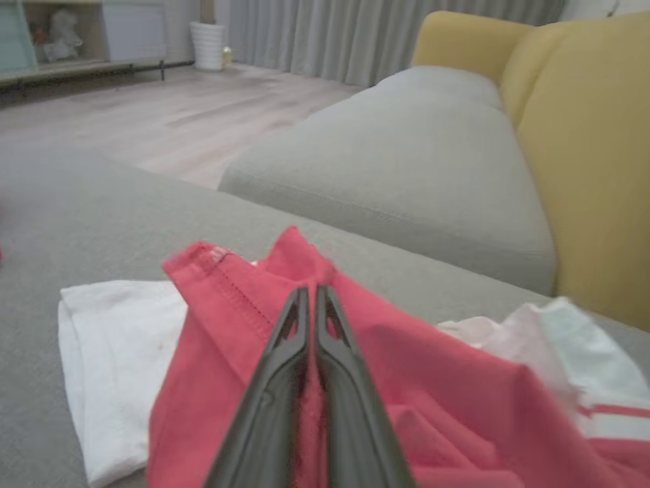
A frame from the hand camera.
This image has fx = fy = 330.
How distant is the point at (207, 21) from the point at (504, 89)? A rough figure will do. Reply in plain English. Answer: Taking depth into account, the point at (504, 89) and the point at (207, 21) are 263 centimeters apart.
More than 200 centimeters between the camera and the point at (556, 27)? Answer yes or no. Answer: no
Quick one: depth of the point at (504, 89)? A rough figure will do. Reply in plain English. Answer: The point at (504, 89) is at a depth of 183 centimeters.
Is the point at (310, 101) at a shallower depth than the point at (115, 253)? Answer yes or no. Answer: no
Estimate the distance between the camera and the point at (427, 92). A rough figure will do. Reply in plain English. Answer: The distance from the camera to the point at (427, 92) comes out to 125 centimeters.
